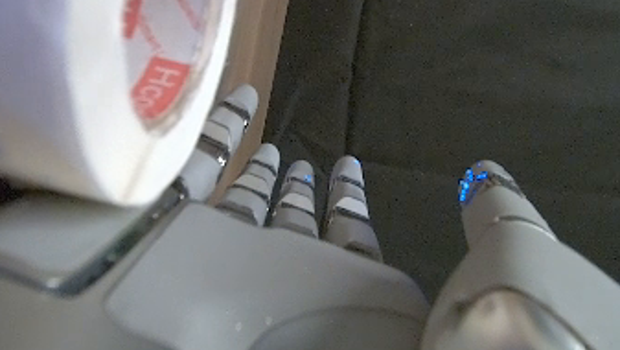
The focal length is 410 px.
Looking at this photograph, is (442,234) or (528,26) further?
(442,234)

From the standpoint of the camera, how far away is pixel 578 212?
49.4 centimetres

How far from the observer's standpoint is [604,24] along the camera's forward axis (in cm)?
43.2

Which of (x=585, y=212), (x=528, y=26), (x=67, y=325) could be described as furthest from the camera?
(x=585, y=212)

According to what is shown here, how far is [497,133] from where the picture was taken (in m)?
0.476

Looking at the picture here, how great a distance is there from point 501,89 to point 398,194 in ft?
0.547

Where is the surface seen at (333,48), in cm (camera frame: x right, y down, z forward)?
(2.9, -13.7, 46.7)

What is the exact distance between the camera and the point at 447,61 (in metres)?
0.458

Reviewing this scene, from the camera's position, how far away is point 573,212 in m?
0.495

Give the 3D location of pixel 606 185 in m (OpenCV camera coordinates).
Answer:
(0.358, 0.010, 0.482)

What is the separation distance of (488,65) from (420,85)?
3.15 inches

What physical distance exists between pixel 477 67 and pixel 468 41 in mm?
30

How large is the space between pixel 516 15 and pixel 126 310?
1.618 feet

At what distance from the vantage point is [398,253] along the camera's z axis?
20.82 inches

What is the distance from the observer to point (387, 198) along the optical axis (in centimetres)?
50.9

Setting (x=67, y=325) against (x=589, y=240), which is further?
(x=589, y=240)

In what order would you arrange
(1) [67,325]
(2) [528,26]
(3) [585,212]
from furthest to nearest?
(3) [585,212] > (2) [528,26] > (1) [67,325]

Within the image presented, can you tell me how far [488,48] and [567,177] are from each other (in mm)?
176

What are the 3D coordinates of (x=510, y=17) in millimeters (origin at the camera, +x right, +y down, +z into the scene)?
(227, -164, 439)

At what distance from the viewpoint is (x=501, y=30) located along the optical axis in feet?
1.454

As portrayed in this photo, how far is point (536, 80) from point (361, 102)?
0.203 meters

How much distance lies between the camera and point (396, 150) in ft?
1.614

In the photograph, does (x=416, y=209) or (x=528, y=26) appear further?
(x=416, y=209)
